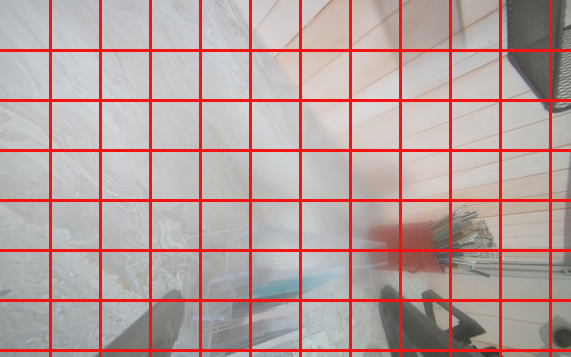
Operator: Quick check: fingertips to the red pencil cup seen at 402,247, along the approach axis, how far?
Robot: Approx. 23.1 centimetres.
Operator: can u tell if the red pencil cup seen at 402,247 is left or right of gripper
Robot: Right.
